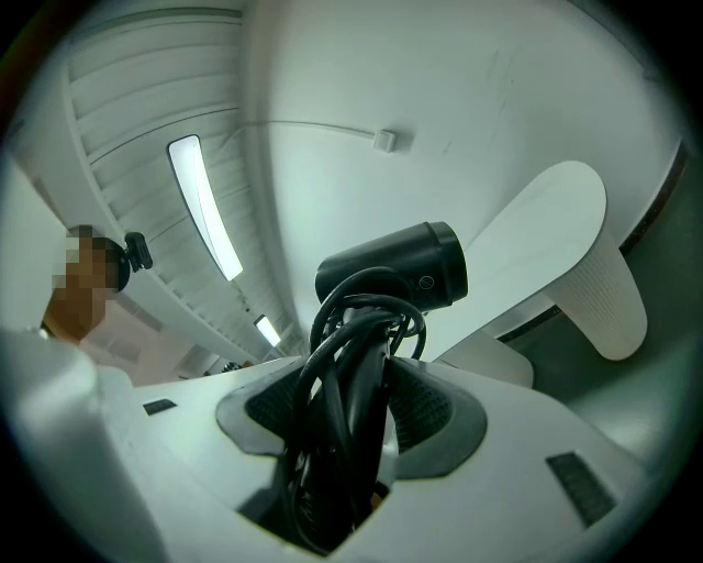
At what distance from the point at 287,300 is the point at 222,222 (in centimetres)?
214.1

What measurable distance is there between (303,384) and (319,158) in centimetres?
112.7

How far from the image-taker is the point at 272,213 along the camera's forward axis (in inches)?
58.29

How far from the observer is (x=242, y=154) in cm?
111.1

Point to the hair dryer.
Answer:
(393, 271)

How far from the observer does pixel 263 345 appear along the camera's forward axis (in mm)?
3349

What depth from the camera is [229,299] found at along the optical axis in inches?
75.57

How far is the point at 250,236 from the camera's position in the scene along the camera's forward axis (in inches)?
69.48

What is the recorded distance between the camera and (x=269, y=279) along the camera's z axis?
2.516 m

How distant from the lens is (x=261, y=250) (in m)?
2.037

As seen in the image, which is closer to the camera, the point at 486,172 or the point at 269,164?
the point at 486,172

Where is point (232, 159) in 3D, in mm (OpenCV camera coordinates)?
(-1032, -1028, 1070)

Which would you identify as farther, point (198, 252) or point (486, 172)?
point (198, 252)

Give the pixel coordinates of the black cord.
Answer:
[330, 363]

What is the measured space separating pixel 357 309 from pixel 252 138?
5.349 ft

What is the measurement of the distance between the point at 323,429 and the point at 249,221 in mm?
2054

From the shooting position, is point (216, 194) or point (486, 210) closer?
point (486, 210)

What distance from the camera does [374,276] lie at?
0.109 m

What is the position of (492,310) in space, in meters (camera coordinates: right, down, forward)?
(0.379, 0.086, 0.363)
